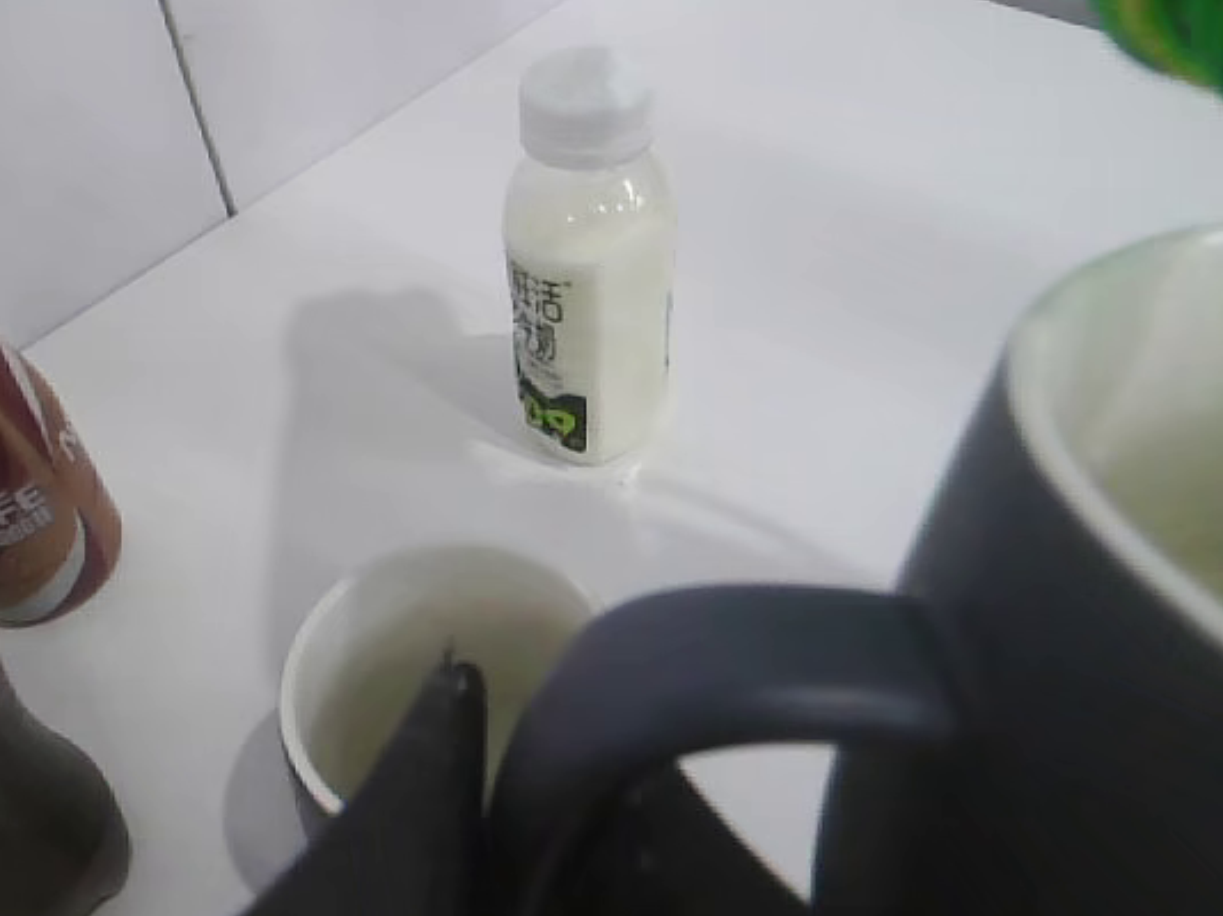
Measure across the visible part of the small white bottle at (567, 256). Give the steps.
Real span ≈ 5.2 cm
Edge pixels: (507, 256), (672, 256)
Span in the image = 672 − 507 = 165 px
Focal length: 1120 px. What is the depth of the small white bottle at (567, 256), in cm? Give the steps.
Depth = focal length × real span / span in the image = 1120 × 5.2 / 165 = 35.3 cm
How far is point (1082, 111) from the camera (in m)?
0.538
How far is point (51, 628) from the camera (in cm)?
38.2
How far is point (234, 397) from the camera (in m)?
0.452
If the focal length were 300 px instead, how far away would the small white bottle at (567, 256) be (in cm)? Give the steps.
Depth = focal length × real span / span in the image = 300 × 5.2 / 165 = 9.5 cm
